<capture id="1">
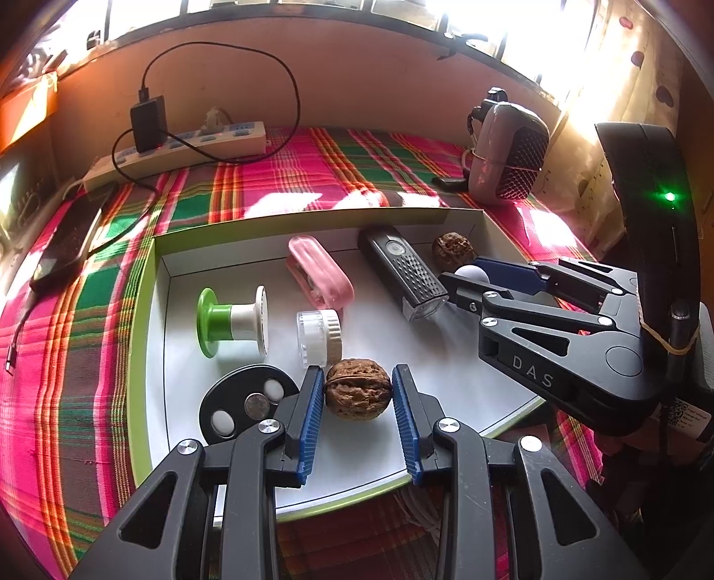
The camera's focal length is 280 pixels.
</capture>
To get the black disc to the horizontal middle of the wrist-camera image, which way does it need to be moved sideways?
Right.

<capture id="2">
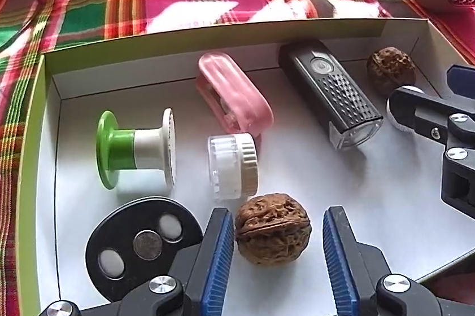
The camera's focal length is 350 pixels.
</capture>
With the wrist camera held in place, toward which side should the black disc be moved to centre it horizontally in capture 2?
Right.

